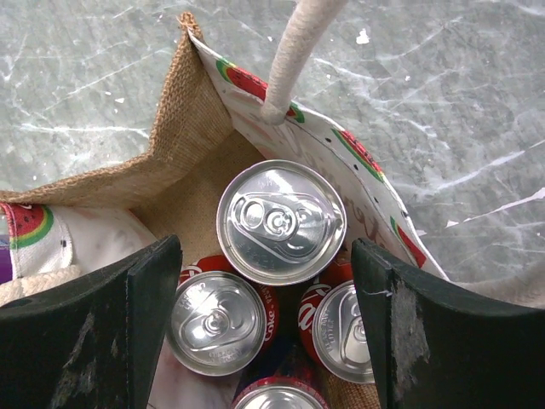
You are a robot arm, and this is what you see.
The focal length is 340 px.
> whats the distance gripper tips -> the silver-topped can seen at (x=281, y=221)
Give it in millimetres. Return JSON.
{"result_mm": 12}
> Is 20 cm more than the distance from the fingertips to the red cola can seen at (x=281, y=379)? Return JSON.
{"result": true}
